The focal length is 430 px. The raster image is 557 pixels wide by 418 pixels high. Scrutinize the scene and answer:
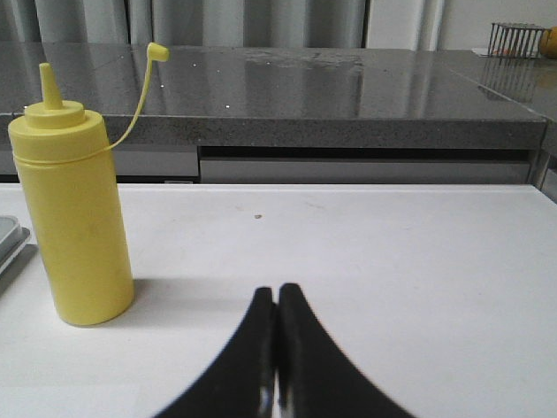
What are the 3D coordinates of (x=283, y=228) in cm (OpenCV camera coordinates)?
(0.6, 2.2, 50.2)

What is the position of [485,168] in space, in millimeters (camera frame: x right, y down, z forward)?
(288, -56, 610)

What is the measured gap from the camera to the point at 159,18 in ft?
3.481

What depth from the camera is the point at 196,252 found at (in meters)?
0.456

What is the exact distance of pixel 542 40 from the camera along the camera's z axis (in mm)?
986

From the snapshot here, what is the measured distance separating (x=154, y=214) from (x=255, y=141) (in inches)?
6.28

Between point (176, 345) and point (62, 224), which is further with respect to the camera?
point (176, 345)

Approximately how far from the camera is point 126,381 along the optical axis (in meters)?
0.314

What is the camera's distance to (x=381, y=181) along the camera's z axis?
617 millimetres

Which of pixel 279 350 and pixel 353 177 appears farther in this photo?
pixel 353 177

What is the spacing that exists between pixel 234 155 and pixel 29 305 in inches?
12.44

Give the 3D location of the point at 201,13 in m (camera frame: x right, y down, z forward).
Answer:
(-0.200, -0.504, 1.122)

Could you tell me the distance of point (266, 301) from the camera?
0.102 metres

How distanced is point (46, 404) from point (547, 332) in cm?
38.3

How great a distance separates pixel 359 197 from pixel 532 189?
0.798 feet

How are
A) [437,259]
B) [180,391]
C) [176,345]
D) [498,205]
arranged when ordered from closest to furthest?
[180,391]
[176,345]
[437,259]
[498,205]

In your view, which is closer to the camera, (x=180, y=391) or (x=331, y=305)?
(x=180, y=391)

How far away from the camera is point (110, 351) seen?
13.27 inches

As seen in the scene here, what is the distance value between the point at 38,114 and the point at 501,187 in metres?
0.569

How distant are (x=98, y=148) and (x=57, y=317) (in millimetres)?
156

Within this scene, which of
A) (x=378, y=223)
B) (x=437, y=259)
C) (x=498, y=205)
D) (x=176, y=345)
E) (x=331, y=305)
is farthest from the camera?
(x=498, y=205)

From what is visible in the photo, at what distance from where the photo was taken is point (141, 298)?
0.390 metres

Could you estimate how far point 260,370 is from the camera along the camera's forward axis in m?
0.075
